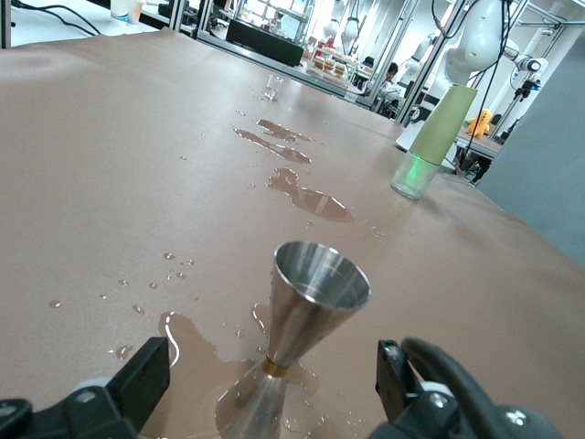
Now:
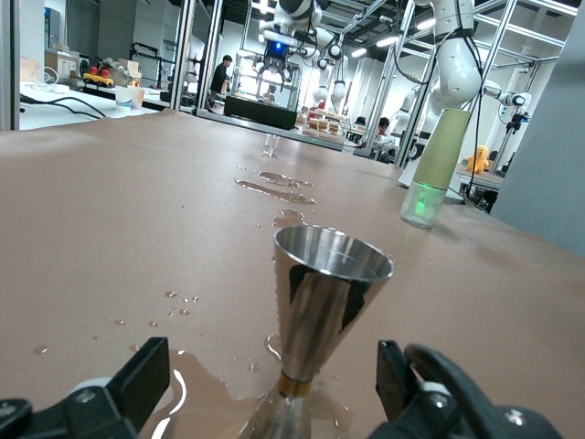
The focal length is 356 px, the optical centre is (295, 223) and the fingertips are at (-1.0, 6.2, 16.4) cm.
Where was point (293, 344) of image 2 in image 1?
[279, 341]
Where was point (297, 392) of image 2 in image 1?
[277, 373]
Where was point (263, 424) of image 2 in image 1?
[247, 393]
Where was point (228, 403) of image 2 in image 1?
[216, 365]
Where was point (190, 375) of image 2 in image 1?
[184, 337]
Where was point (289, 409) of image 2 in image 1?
[269, 384]
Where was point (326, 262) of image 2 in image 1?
[317, 274]
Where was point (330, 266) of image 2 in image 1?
[319, 280]
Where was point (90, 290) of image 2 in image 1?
[95, 246]
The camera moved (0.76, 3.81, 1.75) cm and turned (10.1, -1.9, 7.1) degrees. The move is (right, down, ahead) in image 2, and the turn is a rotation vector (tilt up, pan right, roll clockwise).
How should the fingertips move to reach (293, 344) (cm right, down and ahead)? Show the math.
Same point in image 1: (279, 341)
Lens distortion: small
Without the rotation = (279, 341) rotated by (-10.1, 1.9, -7.1) degrees = (310, 416)
Shift in y = 416 − 344 = 72 px
Pixels from centre = 416 − 223 = 193 px
Depth = (focal length × move down − pixels from centre × move ahead) ÷ shift = (356 × 3.81 − 193 × 1.75) ÷ 72 = (1356.36 − 337.75) ÷ 72 = 1018.61 ÷ 72 = 14.1 cm
Right of the camera = (x − centre x) × depth ÷ focal length = (293 − 295) × 14.1 ÷ 356 = -0.1 cm
Down from the camera = (y − centre y) × depth ÷ focal length = (344 − 223) × 14.1 ÷ 356 = 4.8 cm
Offset = (right, down, depth) − fingertips = (-0.1, 4.8, 14.1) − (-1.0, 6.2, 16.4) = (0.9, -1.4, -2.3) cm
Would the fingertips close on that exact spot? maybe
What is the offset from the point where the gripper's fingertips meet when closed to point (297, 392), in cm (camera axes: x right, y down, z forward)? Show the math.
Same point in image 1: (277, 373)
Lens distortion: small
Without the rotation = (277, 373) rotated by (-10.1, 1.9, -7.1) degrees = (312, 454)
Shift in y = 454 − 392 = 62 px
Pixels from centre = 454 − 223 = 231 px
Depth = (focal length × move down − pixels from centre × move ahead) ÷ shift = (356 × 3.81 − 231 × 1.75) ÷ 62 = (1356.36 − 404.25) ÷ 62 = 952.11 ÷ 62 = 15.4 cm
Right of the camera = (x − centre x) × depth ÷ focal length = (297 − 295) × 15.4 ÷ 356 = 0.1 cm
Down from the camera = (y − centre y) × depth ÷ focal length = (392 − 223) × 15.4 ÷ 356 = 7.3 cm
Offset = (right, down, depth) − fingertips = (0.1, 7.3, 15.4) − (-1.0, 6.2, 16.4) = (1.1, 1.1, -1.0) cm
Would the fingertips close on that exact spot? maybe
